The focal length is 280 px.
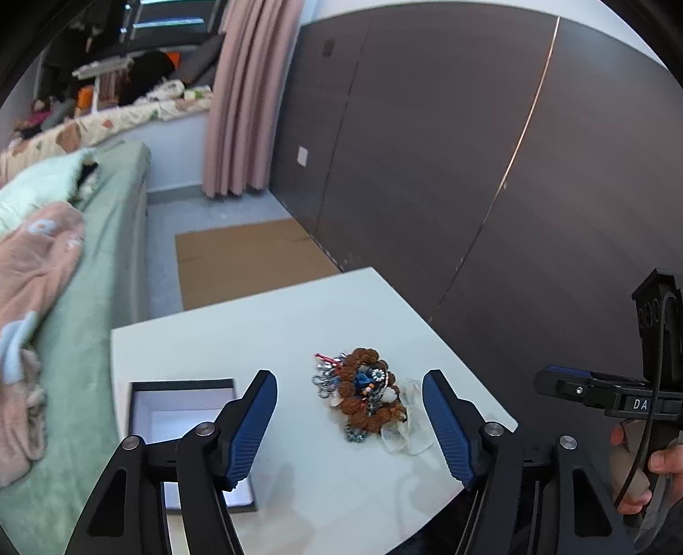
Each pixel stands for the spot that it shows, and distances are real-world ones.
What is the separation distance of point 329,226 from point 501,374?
933 millimetres

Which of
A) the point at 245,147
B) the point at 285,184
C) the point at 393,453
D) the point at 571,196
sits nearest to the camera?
the point at 393,453

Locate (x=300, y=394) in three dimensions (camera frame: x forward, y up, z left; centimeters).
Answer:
(28.2, -12.9, 4.7)

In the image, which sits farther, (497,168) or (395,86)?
(395,86)

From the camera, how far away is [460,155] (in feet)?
2.144

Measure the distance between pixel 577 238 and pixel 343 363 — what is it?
0.568 metres

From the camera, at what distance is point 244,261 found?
1149 millimetres

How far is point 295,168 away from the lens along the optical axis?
4.683 feet

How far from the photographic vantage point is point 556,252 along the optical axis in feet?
1.596

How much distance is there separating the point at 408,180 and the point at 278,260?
66.5 cm

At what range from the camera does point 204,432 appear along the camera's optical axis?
6.7cm

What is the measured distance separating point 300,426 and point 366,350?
113 millimetres

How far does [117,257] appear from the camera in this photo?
424 millimetres

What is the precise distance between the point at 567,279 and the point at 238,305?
0.665 m

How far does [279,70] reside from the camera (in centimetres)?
119.3

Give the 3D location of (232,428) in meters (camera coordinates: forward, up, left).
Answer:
(0.072, -0.046, 0.035)

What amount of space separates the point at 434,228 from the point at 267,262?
0.725m

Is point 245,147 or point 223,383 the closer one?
point 223,383

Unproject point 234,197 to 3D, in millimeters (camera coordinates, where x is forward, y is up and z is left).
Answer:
(1639, 528, 688)

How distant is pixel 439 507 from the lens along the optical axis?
0.192m

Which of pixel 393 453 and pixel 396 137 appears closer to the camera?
pixel 393 453

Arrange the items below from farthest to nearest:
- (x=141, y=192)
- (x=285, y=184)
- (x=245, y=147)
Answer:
(x=285, y=184) > (x=245, y=147) > (x=141, y=192)

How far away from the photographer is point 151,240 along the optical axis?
113.1 cm
